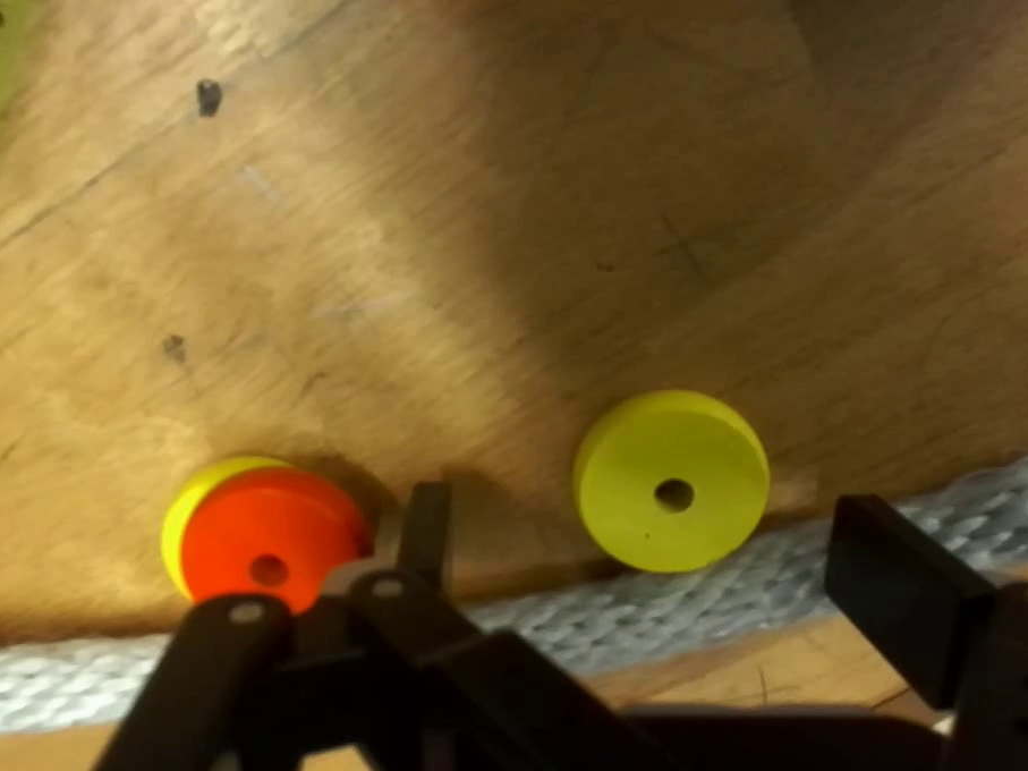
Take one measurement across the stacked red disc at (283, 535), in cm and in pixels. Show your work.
Real size: about 4.3 cm
Opposite edges: (163, 523), (373, 544)
Size in pixels = sqrt((373 - 163)^2 + (544 - 523)^2) = 211 px
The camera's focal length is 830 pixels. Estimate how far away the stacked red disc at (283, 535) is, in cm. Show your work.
Depth = focal length * real size / size in pixels = 830 * 4.3 / 211 = 16.9 cm
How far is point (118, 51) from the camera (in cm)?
14.2
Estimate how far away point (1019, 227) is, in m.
0.146
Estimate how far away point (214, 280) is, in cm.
15.6
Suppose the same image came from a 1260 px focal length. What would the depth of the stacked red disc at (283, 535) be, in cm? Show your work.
Depth = focal length * real size / size in pixels = 1260 * 4.3 / 211 = 25.7 cm
